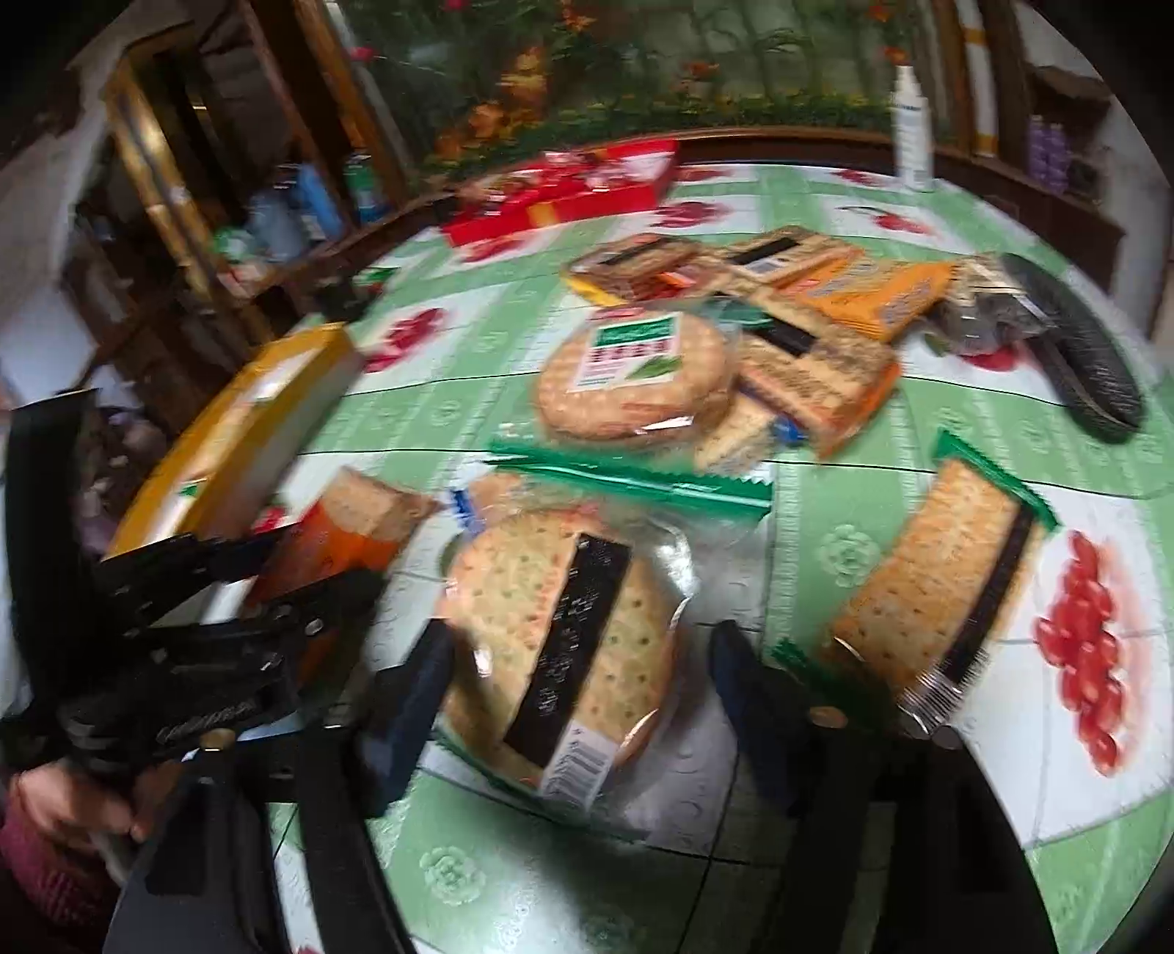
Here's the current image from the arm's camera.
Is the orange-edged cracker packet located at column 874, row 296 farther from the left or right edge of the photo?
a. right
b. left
b.
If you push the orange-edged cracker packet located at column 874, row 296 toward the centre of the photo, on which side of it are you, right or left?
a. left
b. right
b.
